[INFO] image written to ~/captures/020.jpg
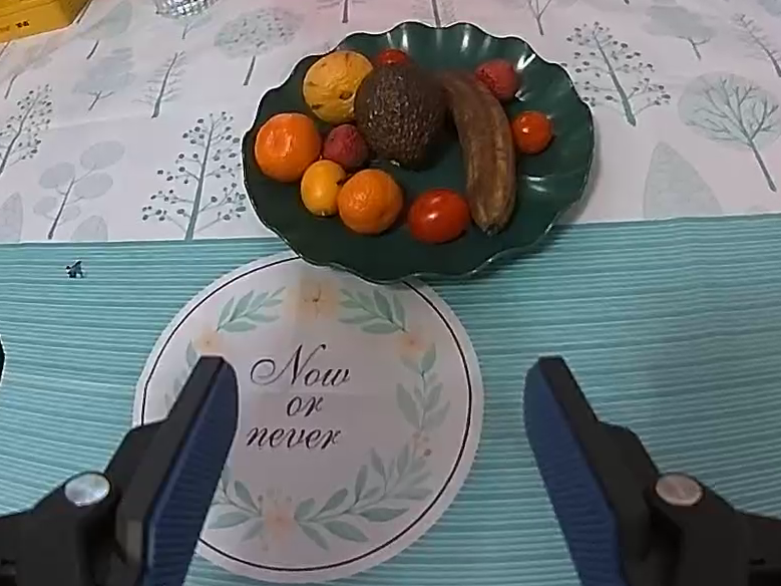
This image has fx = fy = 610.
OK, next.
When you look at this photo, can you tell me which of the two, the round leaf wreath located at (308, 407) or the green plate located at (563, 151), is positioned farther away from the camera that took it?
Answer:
The green plate.
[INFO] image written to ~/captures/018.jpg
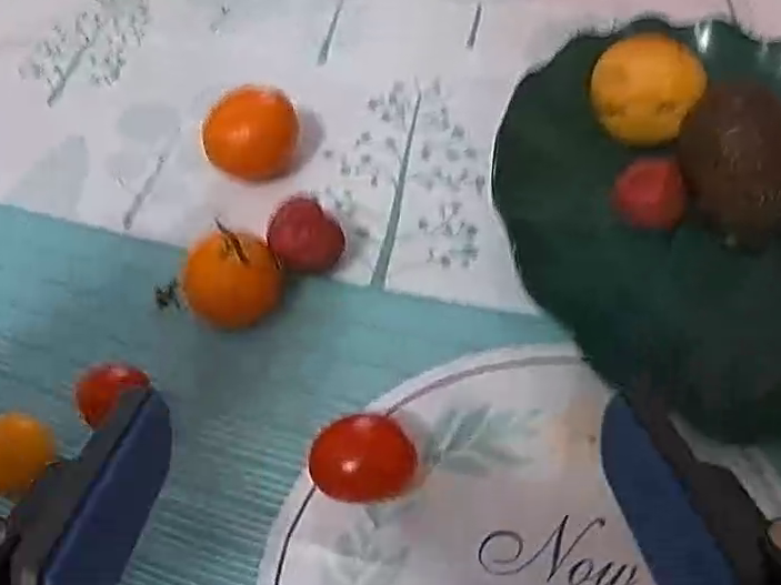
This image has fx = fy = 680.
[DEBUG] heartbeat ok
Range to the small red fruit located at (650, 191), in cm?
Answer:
27 centimetres.
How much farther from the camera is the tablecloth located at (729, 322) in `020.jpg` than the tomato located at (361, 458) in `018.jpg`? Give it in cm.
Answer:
10 centimetres.
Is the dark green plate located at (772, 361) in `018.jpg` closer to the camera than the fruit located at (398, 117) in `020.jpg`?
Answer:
Yes.
